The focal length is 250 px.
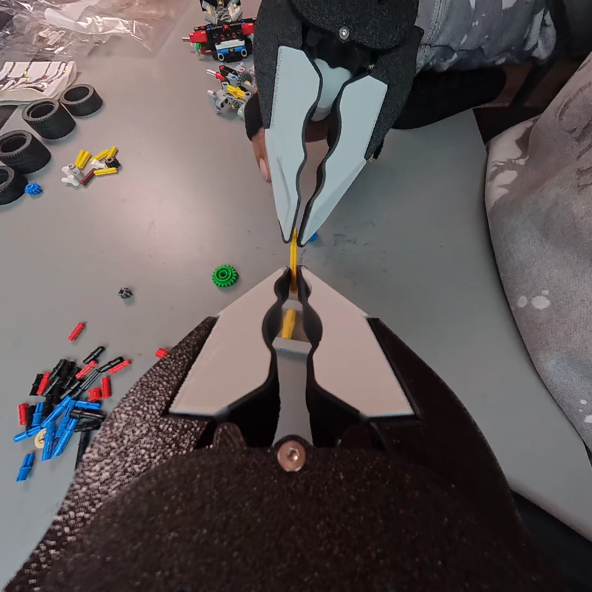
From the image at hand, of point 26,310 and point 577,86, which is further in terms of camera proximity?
point 26,310

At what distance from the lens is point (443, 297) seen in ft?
0.68

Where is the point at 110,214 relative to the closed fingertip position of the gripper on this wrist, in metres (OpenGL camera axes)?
(-0.191, 0.069, -0.102)

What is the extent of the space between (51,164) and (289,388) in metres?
0.37

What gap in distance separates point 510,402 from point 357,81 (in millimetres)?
231

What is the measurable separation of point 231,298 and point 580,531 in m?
0.27

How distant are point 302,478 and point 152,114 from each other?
416 millimetres

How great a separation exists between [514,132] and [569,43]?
8.9cm

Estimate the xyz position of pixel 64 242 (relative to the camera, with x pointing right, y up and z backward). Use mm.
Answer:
(-226, 53, -243)

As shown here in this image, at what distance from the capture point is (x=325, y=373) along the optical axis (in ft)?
0.24

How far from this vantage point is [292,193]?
0.15 metres

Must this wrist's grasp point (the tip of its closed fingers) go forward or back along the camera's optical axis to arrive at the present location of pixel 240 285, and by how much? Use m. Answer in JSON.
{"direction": "forward", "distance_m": 0.067}

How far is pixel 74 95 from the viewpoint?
32.1 cm

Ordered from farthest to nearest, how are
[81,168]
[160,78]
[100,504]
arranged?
[160,78] → [81,168] → [100,504]

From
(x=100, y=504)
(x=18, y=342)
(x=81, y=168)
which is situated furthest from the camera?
(x=81, y=168)

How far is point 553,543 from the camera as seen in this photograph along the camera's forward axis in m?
0.13

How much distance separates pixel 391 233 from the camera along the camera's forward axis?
9.17 inches

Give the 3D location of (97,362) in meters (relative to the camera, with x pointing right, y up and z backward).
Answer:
(-0.158, -0.053, -0.198)

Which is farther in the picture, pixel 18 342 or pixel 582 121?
pixel 18 342

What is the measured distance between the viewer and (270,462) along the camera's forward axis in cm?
5.1

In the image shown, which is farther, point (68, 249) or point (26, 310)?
point (68, 249)

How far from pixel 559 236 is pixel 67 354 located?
0.36 metres

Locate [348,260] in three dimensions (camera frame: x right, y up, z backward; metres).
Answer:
(0.048, 0.032, -0.224)

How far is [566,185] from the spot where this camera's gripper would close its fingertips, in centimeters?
17.4

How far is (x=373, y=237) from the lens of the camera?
232mm

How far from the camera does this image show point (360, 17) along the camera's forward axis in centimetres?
13.0

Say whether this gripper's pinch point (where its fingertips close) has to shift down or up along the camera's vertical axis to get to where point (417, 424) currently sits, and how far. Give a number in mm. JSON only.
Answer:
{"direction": "down", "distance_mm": 46}
